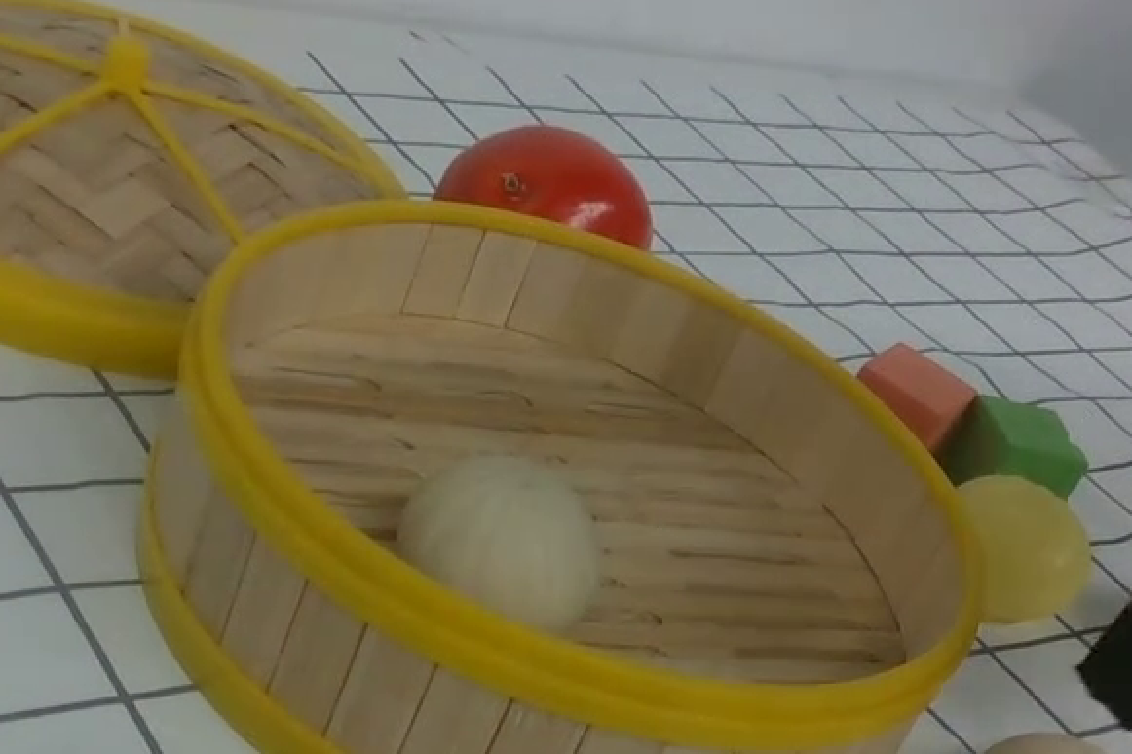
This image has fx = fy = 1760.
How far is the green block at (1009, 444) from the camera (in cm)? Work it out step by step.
Real size ≈ 4.5 cm
Edge pixels: (951, 437), (1085, 454)
Apparent size = √((1085 − 951)² + (454 − 437)²) = 135 px
Distance = focal length × real size / apparent size = 1760 × 4.5 / 135 = 58.7 cm
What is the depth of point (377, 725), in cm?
39.6
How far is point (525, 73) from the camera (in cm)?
81.2
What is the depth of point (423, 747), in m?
0.396
